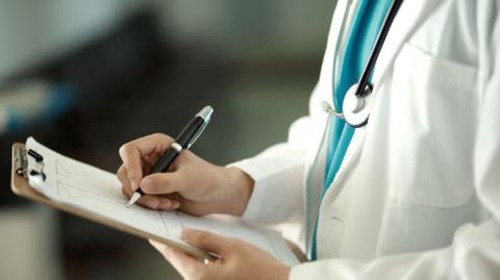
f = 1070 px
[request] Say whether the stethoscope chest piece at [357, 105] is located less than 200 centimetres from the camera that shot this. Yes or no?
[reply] Yes.
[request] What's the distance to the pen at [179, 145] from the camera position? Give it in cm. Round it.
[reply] 115 centimetres.
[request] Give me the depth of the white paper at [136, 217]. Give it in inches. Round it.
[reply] 41 inches.
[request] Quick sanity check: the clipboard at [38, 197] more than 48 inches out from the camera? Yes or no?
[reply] No.
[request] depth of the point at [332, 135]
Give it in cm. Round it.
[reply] 118 centimetres.
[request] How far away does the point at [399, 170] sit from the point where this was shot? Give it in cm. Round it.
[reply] 103 centimetres.
